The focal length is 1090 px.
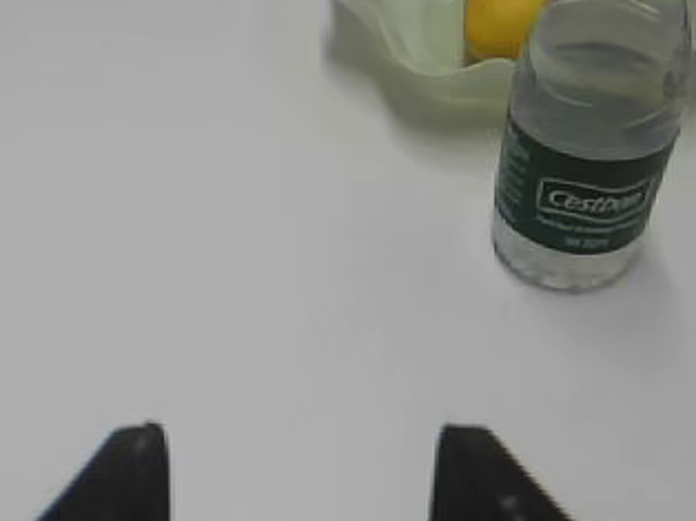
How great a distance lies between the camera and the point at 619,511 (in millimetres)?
399

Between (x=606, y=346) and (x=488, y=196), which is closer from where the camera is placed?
(x=606, y=346)

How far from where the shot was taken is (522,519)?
3.83 inches

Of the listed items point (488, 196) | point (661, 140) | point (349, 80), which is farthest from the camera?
point (349, 80)

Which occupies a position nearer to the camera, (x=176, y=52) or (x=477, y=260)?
(x=477, y=260)

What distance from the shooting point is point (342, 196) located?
49.7cm

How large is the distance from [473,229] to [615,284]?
0.064m

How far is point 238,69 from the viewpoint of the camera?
554mm

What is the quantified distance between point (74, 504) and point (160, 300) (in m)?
0.360

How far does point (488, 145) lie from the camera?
20.59 inches

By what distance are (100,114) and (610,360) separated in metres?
0.265

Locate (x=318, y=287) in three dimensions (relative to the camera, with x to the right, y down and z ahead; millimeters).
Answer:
(-13, 11, 461)

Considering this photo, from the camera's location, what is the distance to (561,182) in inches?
16.47

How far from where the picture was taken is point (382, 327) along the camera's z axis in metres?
0.449

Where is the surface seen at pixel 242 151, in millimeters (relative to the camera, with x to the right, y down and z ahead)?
(-50, -52, 514)

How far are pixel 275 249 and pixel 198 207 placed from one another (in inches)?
1.72

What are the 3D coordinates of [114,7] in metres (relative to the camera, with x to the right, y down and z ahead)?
(-0.128, -0.139, 0.587)

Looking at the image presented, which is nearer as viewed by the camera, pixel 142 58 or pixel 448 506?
pixel 448 506

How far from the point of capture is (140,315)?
44.8 cm

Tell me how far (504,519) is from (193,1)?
0.531 m

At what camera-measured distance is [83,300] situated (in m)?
0.452

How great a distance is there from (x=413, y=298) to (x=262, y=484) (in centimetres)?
10.7

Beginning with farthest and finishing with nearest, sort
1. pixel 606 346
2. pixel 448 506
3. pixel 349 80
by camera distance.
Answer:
pixel 349 80 → pixel 606 346 → pixel 448 506
